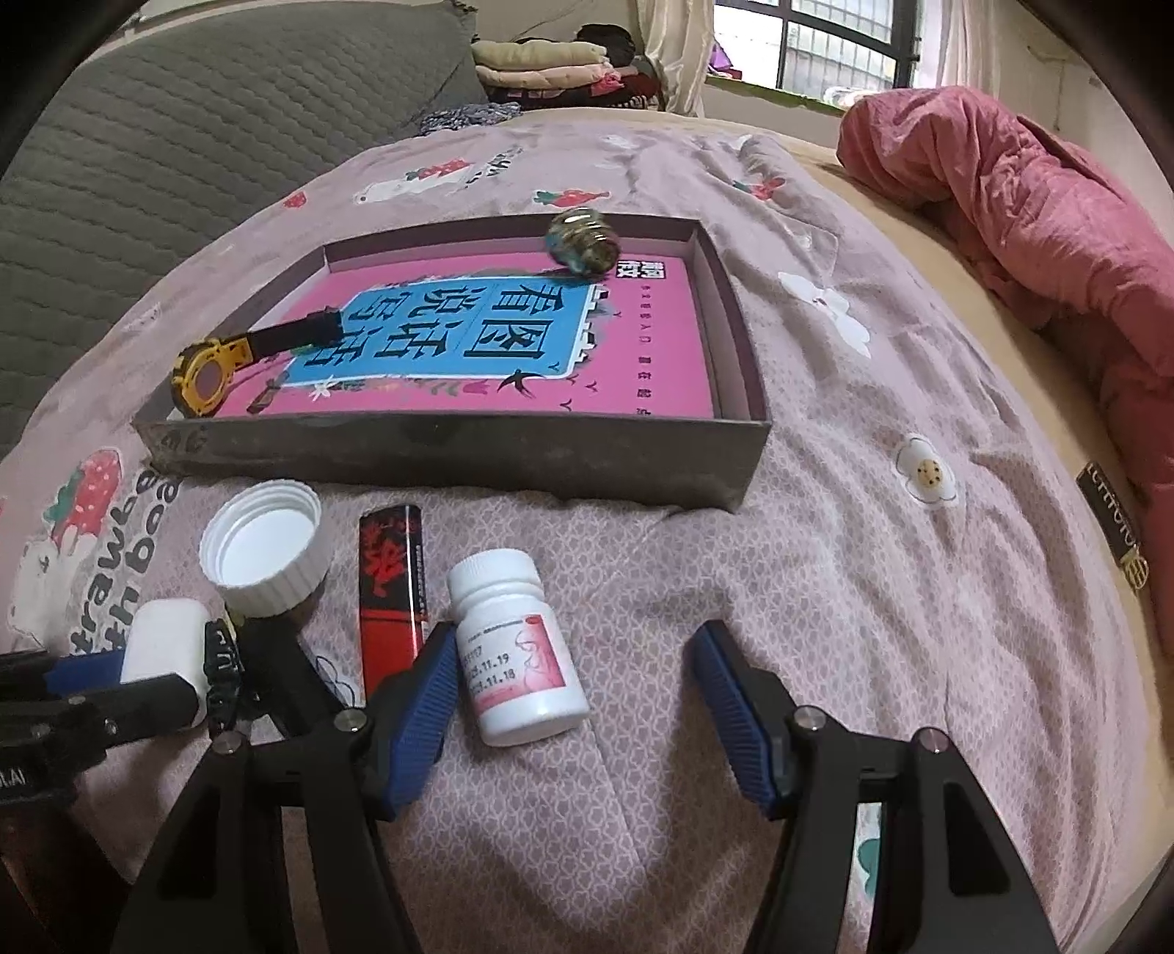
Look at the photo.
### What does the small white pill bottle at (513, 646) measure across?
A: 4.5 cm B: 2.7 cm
B: 2.7 cm

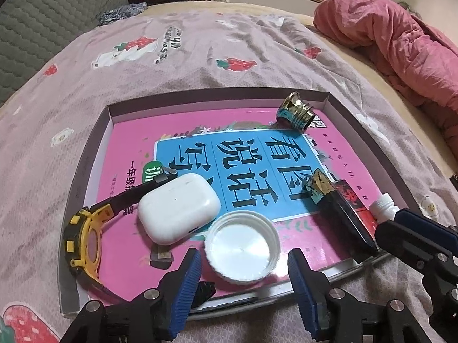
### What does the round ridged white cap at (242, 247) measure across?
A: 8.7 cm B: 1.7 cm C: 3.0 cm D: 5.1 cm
D: 5.1 cm

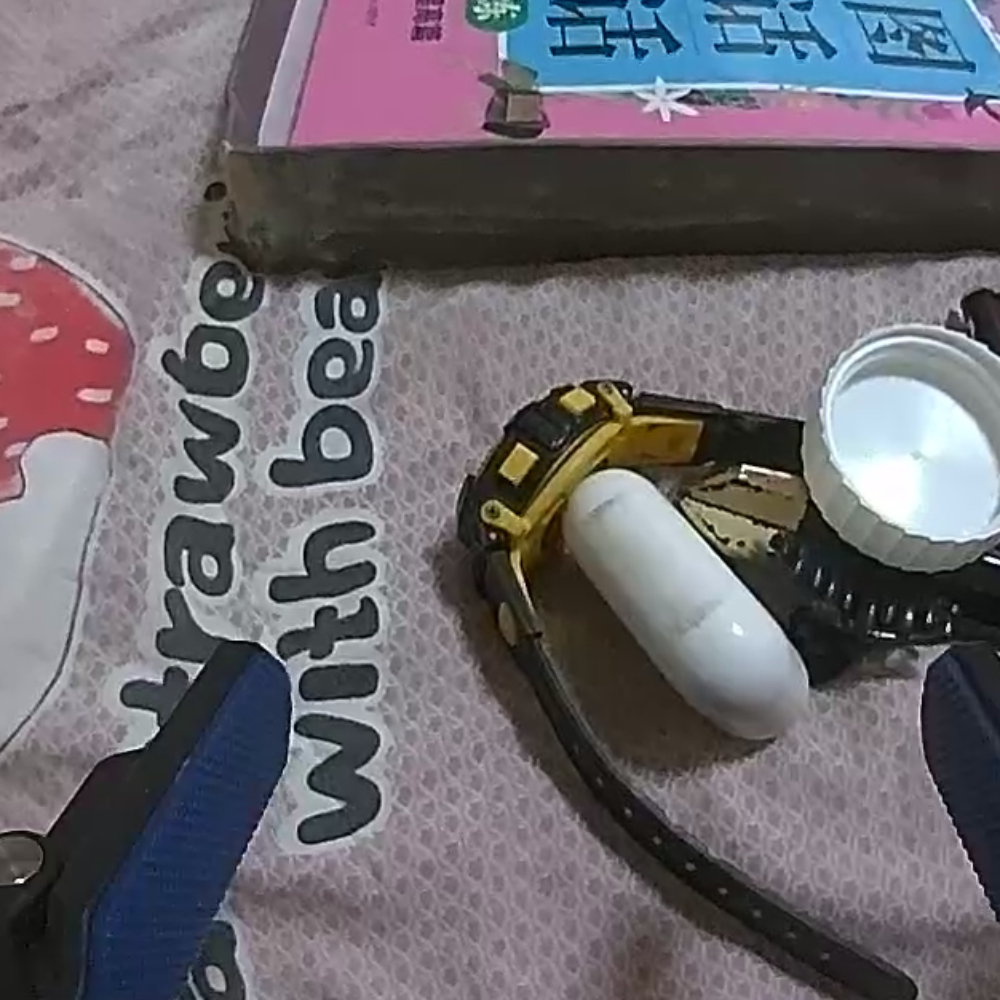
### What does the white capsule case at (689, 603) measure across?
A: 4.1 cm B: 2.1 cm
B: 2.1 cm

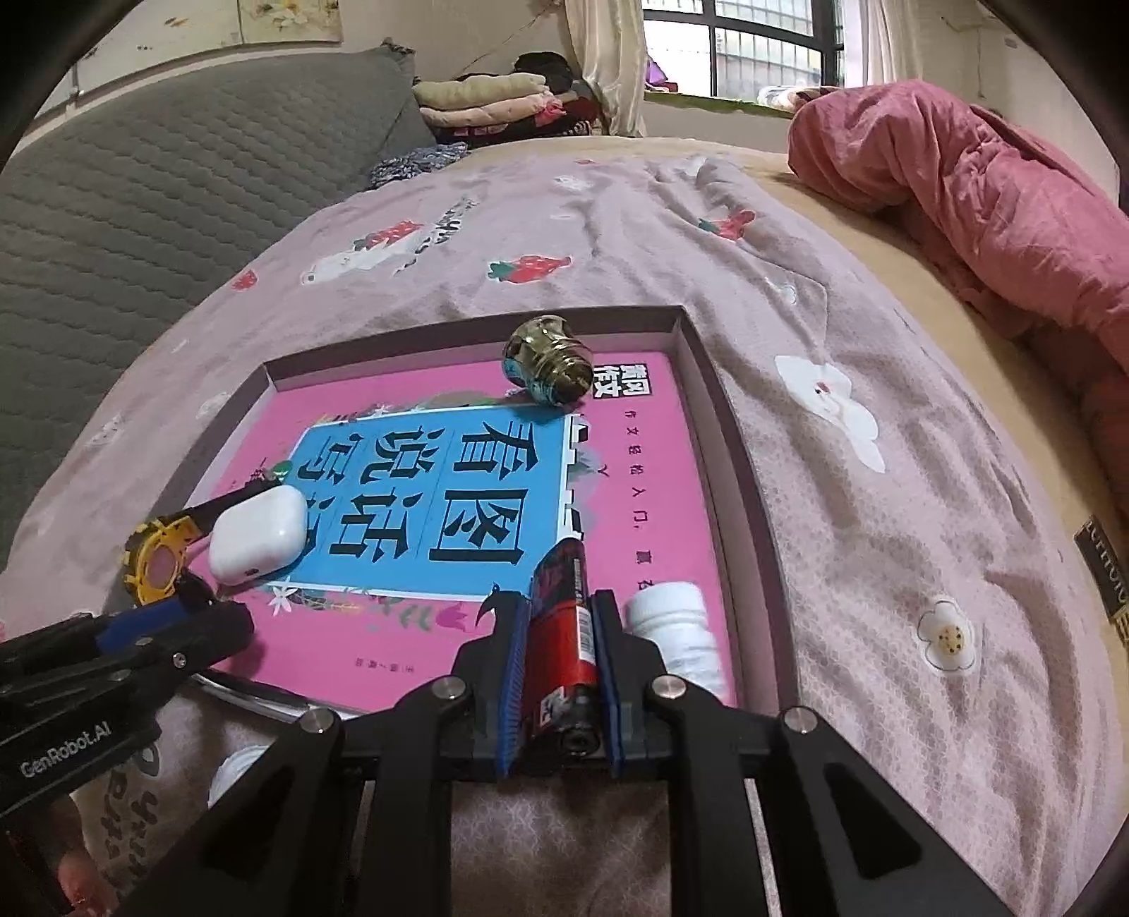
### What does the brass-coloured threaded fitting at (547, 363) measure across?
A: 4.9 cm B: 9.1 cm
A: 4.9 cm

